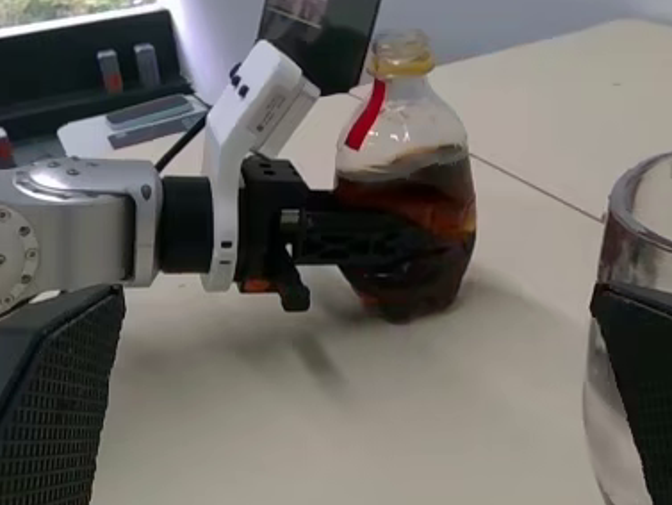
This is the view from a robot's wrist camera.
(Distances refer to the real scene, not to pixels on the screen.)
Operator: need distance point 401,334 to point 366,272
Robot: 4.3 cm
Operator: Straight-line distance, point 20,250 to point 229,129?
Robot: 10.3 cm
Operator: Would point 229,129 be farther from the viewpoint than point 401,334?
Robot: nope
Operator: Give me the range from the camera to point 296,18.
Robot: 90.1 cm
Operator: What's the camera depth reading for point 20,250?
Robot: 28.6 cm
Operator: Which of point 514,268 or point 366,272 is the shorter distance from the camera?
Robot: point 366,272
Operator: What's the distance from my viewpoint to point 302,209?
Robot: 33.2 cm
